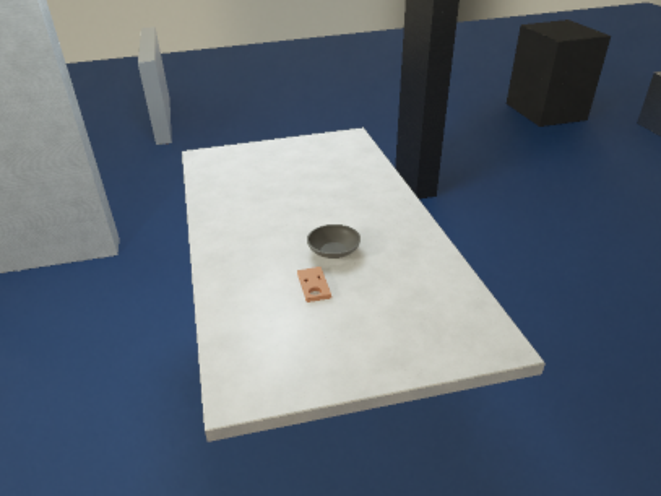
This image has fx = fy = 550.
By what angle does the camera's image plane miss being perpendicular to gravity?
about 56°
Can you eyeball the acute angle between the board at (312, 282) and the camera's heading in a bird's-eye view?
about 13°
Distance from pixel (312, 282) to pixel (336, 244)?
about 15.0 cm
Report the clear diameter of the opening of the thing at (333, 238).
about 10.7 cm
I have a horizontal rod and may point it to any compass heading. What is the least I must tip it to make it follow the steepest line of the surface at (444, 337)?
about 0°
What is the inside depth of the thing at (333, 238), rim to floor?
about 2.9 cm
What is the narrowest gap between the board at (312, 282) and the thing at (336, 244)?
about 2.4 cm
